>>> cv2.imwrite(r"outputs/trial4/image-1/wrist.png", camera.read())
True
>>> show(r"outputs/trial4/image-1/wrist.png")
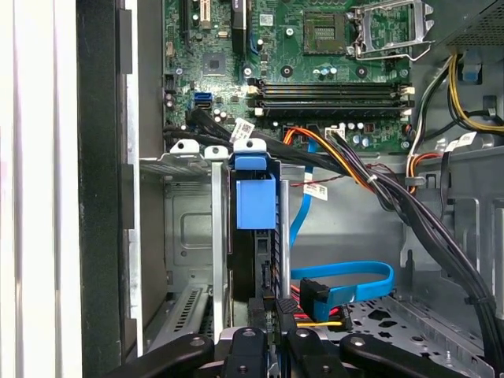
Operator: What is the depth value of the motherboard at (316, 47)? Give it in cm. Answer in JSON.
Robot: {"estimate_cm": 31.1}
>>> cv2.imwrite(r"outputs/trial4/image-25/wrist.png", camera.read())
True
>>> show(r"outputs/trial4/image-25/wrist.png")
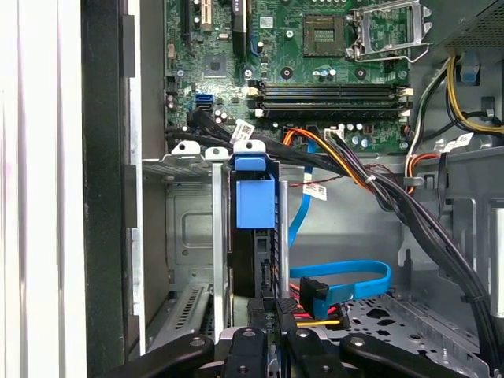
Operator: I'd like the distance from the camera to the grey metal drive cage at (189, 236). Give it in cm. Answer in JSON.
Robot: {"estimate_cm": 32.1}
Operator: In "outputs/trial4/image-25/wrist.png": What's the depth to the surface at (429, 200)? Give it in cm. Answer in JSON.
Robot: {"estimate_cm": 27.4}
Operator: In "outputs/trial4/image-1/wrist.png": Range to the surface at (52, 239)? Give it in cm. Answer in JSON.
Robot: {"estimate_cm": 32.1}
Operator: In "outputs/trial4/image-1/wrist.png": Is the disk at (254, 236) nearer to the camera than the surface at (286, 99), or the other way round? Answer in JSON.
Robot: {"estimate": "disk at (254, 236)"}
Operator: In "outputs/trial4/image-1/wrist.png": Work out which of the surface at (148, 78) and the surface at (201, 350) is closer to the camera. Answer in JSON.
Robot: {"estimate": "surface at (201, 350)"}
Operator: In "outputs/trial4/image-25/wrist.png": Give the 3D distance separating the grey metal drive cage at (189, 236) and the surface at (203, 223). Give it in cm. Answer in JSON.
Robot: {"estimate_cm": 2.0}
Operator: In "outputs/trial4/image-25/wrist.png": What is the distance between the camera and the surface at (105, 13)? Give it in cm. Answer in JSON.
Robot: {"estimate_cm": 15.2}
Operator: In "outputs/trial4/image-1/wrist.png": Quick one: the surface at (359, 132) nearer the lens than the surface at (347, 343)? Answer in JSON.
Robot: {"estimate": false}
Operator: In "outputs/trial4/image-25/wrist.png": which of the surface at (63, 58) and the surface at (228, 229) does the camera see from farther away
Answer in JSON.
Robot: {"estimate": "surface at (63, 58)"}
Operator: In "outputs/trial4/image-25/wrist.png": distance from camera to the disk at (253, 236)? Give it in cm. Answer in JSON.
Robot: {"estimate_cm": 17.7}
